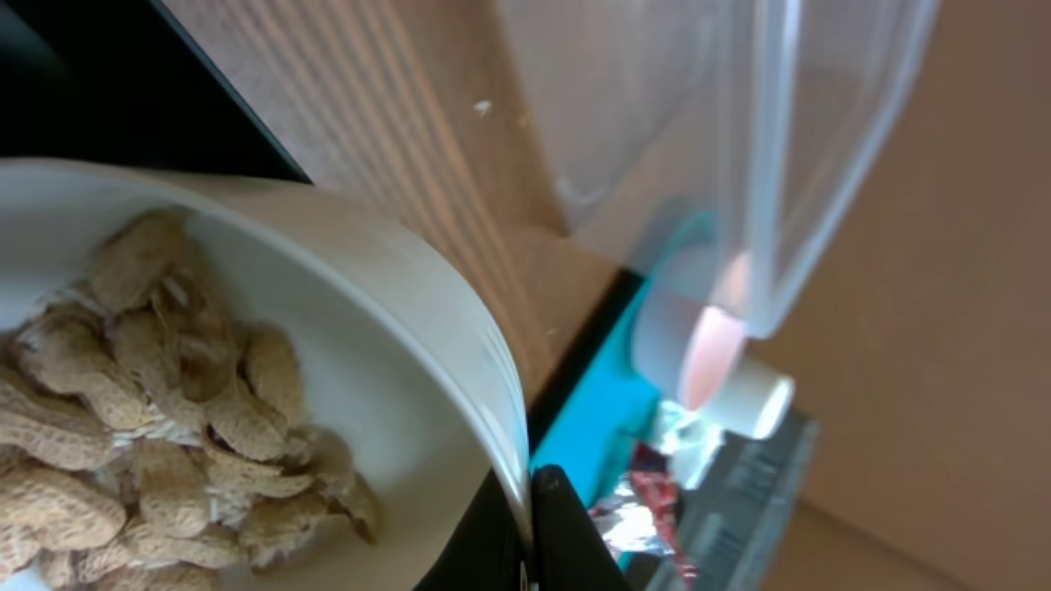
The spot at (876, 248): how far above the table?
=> Its height is 9.0 centimeters.
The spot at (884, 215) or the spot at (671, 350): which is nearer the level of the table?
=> The spot at (671, 350) is lower.
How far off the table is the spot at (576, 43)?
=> Its height is 0.0 centimeters.
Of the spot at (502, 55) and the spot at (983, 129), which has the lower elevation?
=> The spot at (502, 55) is lower.
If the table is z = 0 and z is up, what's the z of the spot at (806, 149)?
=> Its height is 7.3 centimeters.
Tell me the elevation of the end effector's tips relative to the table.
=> I'd estimate 9.8 centimeters.
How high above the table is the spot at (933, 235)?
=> Its height is 13.4 centimeters.
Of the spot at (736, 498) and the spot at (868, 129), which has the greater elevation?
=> The spot at (868, 129) is higher.
